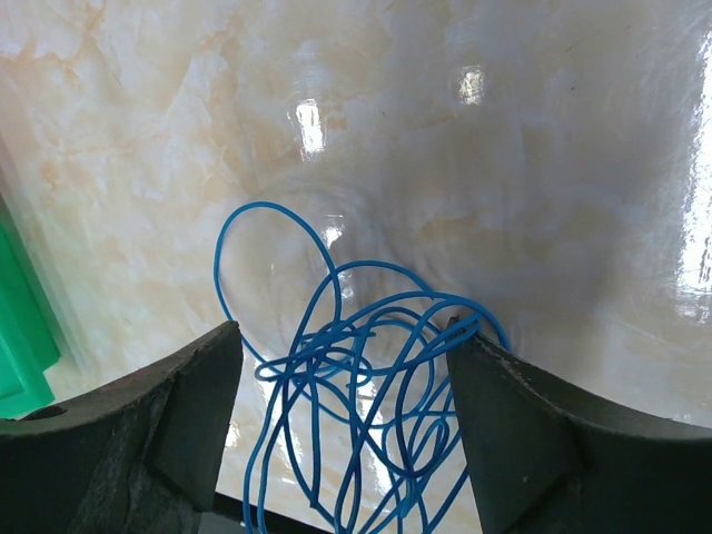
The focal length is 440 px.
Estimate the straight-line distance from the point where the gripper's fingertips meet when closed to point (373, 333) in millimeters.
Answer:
20

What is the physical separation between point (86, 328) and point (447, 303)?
0.231 m

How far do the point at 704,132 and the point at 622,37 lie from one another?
0.029m

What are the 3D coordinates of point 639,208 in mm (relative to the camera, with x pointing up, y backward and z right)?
(16, -112, 73)

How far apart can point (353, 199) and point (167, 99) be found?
0.273ft

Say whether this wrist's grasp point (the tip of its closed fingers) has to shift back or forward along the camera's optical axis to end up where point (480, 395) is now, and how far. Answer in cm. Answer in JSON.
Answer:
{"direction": "back", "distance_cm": 3.7}

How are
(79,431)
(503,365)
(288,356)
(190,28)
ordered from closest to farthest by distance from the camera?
(79,431) → (503,365) → (190,28) → (288,356)

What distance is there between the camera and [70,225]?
227 millimetres

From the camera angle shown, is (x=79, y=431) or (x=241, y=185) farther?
(x=241, y=185)

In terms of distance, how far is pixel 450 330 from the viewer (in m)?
0.141

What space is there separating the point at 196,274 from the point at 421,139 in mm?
122

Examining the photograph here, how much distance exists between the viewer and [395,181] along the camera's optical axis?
138 mm

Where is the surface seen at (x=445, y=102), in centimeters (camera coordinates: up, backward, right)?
(4.7, -12.2, 2.5)

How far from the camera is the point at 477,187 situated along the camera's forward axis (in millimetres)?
128

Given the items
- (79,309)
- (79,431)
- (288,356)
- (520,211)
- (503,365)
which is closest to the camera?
(79,431)

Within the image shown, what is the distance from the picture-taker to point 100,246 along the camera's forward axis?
0.730 ft

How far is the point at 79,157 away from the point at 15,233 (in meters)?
0.096

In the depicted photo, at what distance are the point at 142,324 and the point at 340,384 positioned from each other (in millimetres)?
121

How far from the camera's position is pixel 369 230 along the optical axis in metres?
0.150

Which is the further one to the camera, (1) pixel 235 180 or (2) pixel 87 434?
(1) pixel 235 180

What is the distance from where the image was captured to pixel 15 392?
10.08 inches

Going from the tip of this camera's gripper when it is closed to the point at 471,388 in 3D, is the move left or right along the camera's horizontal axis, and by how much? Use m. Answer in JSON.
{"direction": "right", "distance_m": 0.035}

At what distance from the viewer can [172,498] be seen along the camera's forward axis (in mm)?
89

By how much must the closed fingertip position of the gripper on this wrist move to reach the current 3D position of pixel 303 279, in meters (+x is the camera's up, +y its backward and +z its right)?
(0.017, -0.023, -0.017)

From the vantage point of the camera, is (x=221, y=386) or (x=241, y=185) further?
(x=241, y=185)

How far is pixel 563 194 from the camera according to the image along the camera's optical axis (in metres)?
0.118

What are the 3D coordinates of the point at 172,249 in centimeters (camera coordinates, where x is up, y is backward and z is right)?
(1.0, -19.9, -8.4)
